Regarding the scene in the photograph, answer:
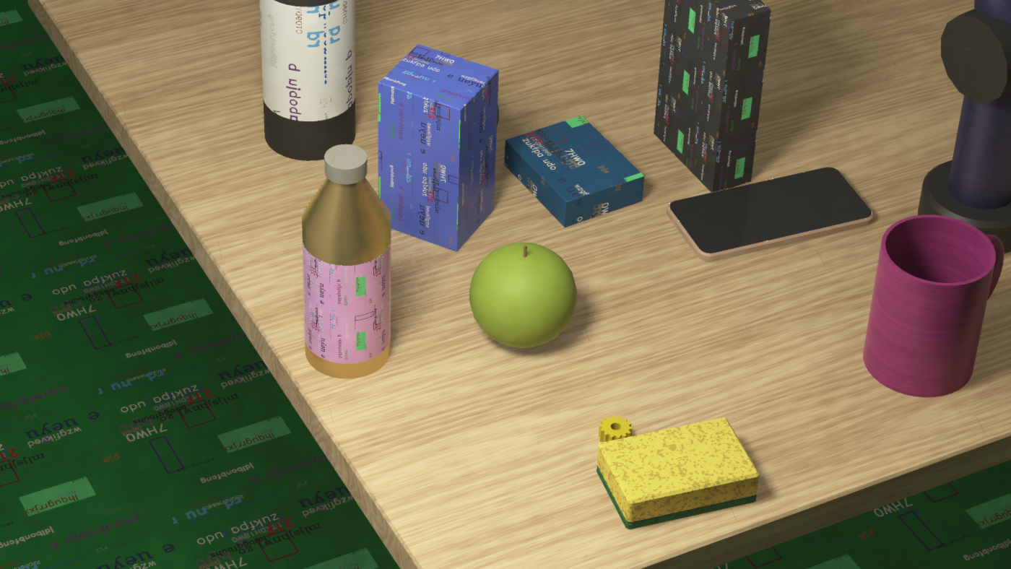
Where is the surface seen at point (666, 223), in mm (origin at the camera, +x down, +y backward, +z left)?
(-49, -1973, -129)

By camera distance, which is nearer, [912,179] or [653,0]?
[912,179]

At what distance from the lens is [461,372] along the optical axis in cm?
182.5

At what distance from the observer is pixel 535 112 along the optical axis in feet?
6.846

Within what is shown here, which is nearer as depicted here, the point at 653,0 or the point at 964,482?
the point at 653,0

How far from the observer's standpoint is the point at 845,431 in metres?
1.788

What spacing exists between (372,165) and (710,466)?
0.456 metres

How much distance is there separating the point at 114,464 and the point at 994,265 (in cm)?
127.4

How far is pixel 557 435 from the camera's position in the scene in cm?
177.6

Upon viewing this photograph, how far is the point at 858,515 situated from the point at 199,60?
1.033 meters

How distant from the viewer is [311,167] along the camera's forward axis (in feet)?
6.615

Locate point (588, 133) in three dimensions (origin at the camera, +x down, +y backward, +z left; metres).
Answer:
(-0.124, -2.019, -0.068)

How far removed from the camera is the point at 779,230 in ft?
6.421

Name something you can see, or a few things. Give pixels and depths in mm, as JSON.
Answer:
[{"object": "box", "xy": [712, 86], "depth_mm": 1954}]

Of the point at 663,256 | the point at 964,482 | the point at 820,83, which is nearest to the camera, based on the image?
the point at 663,256

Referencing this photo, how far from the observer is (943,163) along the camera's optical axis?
1.989 meters

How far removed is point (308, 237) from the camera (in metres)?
1.748

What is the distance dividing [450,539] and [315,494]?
43.33 inches
